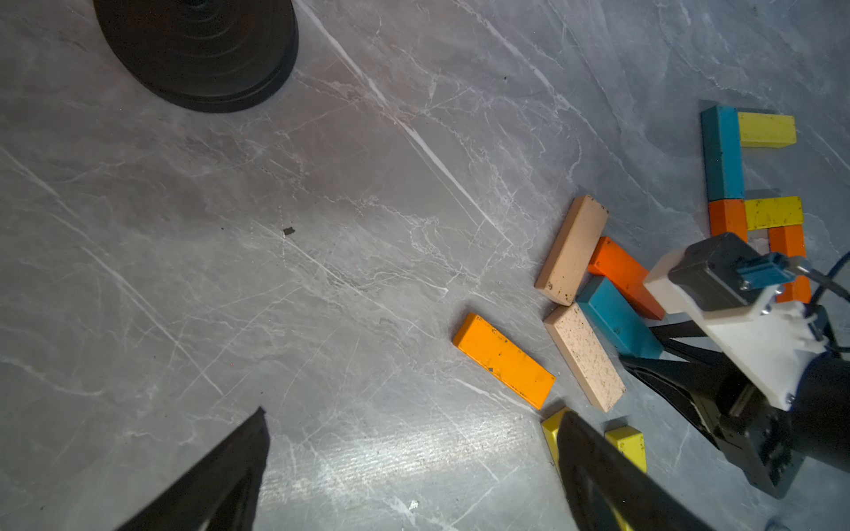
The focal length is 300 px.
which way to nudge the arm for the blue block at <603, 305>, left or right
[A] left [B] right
[B]
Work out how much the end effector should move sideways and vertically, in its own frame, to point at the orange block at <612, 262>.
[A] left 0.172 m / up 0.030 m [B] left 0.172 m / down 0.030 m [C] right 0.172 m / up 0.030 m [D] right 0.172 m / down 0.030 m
[D]
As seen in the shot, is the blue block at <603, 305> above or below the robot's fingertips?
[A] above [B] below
[A]
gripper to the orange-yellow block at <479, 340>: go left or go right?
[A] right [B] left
[A]
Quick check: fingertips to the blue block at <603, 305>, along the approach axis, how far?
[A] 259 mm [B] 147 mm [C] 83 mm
[B]
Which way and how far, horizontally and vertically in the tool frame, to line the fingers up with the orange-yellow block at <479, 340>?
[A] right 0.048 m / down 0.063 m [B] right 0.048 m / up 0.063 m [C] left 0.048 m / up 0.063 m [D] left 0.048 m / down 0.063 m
[A]
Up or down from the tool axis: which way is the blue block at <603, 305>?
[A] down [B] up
[A]
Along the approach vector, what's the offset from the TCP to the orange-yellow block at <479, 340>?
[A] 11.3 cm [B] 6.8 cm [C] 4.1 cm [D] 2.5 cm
[A]
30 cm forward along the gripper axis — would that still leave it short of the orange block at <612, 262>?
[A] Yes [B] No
[B]
